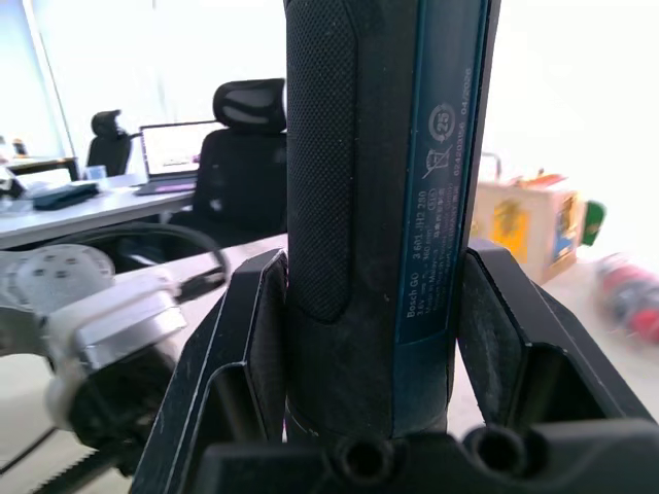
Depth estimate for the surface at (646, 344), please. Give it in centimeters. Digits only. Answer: 39.7
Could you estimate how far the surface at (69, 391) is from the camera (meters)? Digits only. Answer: 0.184
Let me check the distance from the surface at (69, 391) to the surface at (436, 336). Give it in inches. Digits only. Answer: 7.2
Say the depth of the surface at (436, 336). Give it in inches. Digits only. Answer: 3.1
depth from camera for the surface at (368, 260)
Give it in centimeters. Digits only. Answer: 7.2
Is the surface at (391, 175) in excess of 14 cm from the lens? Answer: No.
